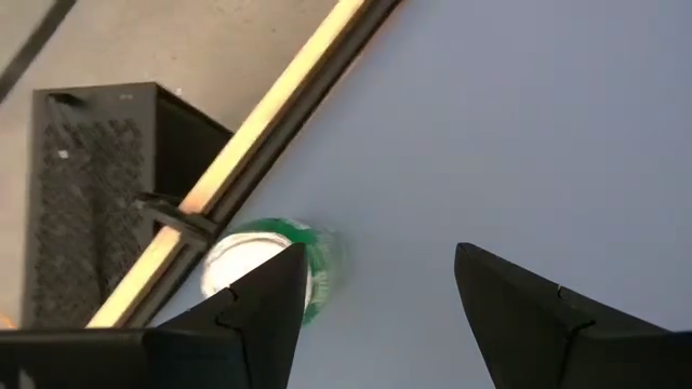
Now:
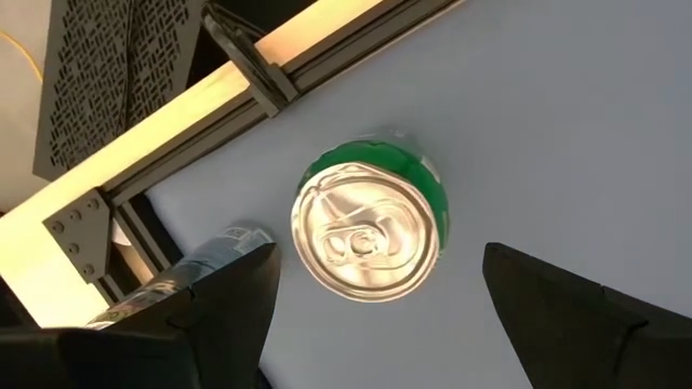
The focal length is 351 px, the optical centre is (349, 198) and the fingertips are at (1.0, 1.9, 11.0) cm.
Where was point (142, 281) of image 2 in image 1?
out of view
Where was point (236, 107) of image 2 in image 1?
[176, 255]
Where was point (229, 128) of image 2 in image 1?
[177, 272]
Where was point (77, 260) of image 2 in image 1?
out of view
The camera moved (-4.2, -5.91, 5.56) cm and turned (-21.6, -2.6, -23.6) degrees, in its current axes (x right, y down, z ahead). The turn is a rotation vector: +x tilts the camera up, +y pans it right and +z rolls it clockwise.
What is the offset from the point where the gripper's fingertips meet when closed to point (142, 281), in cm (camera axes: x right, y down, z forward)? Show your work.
Match in image 1: out of view, so can't triangulate
Estimated depth ≈ 27.1 cm
Right of the camera ≈ -16.2 cm
Down from the camera ≈ 6.5 cm
From the fingertips = (right, down, depth) - fingertips = (-16.2, 6.5, 27.1) - (1.0, 1.9, 11.0) = (-17.2, 4.6, 16.1) cm
Between the fingers? no
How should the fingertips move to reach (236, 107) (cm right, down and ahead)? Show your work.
Match in image 1: (176, 255)
Lens distortion: small
With the camera's turn undone = (176, 255) rotated by (21.6, 2.6, 23.6) degrees = (207, 51)
Shift in y = 51 - 107 = -56 px
Pixels from centre = 51 - 198 = -147 px
Depth = (focal length * move down - pixels from centre * move ahead) / shift = (351 * (-5.91) - (-147) * 5.56) / (-56) = (-2074.41 - (-817.32)) / (-56) = -1257.09 / (-56) = 22.4 cm
Right of the camera = (x - centre x) * depth / focal length = (236 - 349) * 22.4 / 351 = -7.2 cm
Down from the camera = (y - centre y) * depth / focal length = (107 - 198) * 22.4 / 351 = -5.8 cm
From the fingertips = (right, down, depth) - fingertips = (-7.2, -5.8, 22.4) - (1.0, 1.9, 11.0) = (-8.2, -7.7, 11.4) cm
Between the fingers? no
